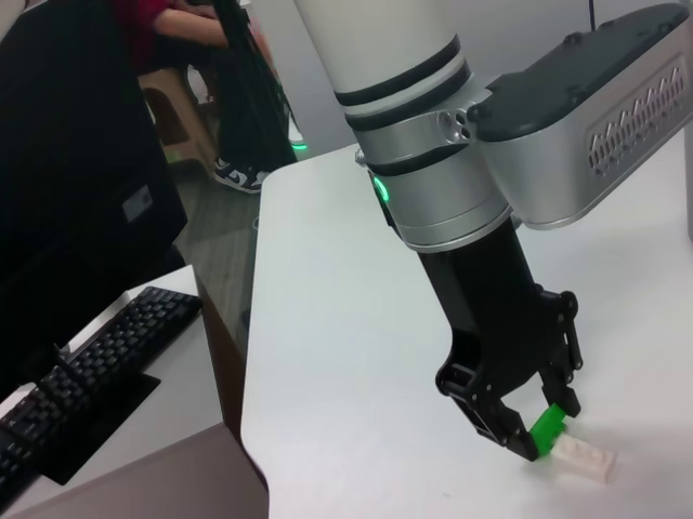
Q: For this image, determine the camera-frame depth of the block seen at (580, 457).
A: It's 14.4 in away.
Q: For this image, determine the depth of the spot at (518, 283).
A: It's 12.2 in away.
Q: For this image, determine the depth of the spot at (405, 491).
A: It's 15.4 in away.
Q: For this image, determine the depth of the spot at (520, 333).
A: It's 12.7 in away.
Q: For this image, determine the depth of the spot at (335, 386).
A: It's 18.6 in away.
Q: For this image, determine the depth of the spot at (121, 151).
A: It's 31.1 in away.
